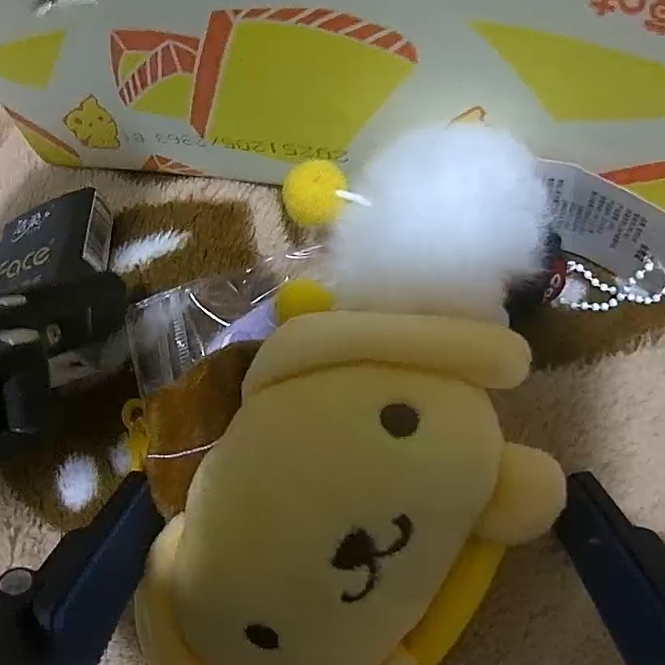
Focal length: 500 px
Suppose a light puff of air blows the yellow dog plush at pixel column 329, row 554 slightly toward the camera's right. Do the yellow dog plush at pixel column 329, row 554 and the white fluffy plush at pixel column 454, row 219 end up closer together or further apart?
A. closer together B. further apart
A

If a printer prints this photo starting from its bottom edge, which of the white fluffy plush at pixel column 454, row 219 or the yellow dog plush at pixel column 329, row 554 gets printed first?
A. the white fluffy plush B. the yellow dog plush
B

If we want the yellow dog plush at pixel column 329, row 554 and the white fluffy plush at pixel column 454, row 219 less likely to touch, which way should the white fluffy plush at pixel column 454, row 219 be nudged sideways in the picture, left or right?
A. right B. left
A

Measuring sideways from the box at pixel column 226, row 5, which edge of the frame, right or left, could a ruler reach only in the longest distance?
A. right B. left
A

